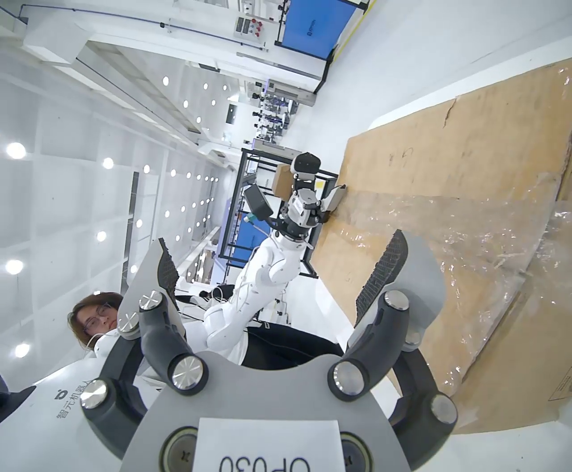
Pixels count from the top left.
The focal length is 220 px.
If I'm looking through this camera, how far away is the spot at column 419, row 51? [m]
1.44

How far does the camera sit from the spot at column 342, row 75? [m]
3.03

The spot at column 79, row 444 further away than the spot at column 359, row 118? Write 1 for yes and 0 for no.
0

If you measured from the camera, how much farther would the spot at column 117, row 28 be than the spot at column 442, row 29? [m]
1.69

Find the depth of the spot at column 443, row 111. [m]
0.18

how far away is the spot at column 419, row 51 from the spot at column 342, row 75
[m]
1.86

